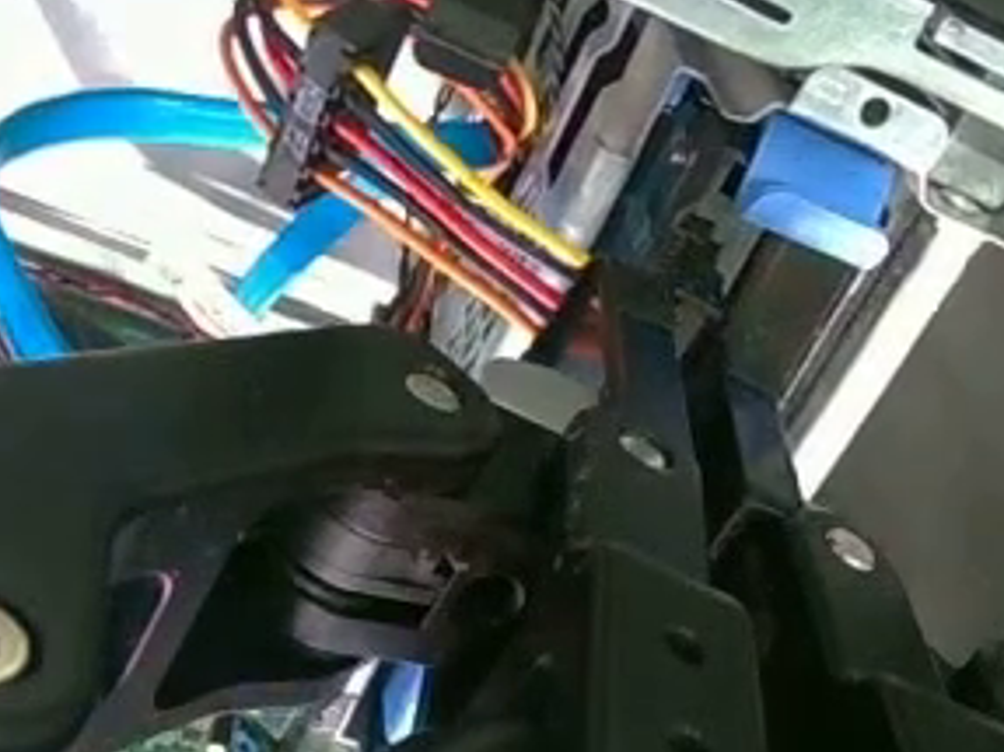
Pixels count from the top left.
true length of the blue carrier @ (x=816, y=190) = 1.6 centimetres
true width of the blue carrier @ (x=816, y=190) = 1.2 centimetres
